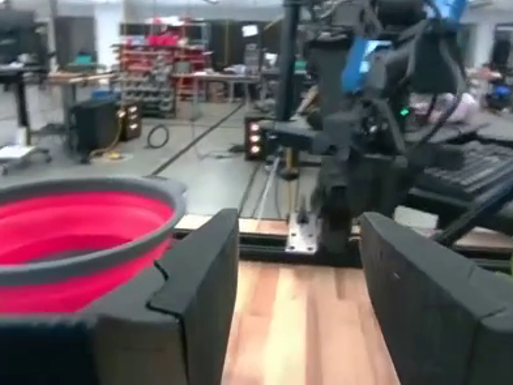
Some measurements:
Along the direction of approach, how far does the red colander bowl located at (43, 235) lie ahead of the tips? Give it in cm.
Answer: 25.8 centimeters
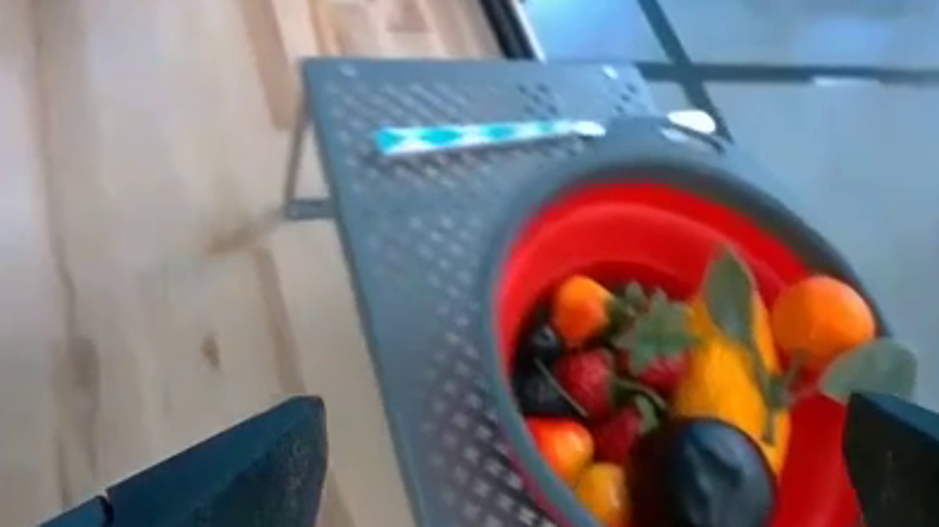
Along the direction of approach, how far does the bowl located at (692, 394) lie ahead of the tips? Give it in cm.
Answer: 20.5 centimeters
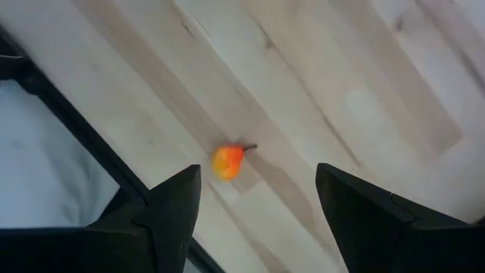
Along the direction of approach, how far does the small orange pear-shaped fruit located at (228, 161) lie ahead of the tips? Give it in cm.
Answer: 10.2 centimeters
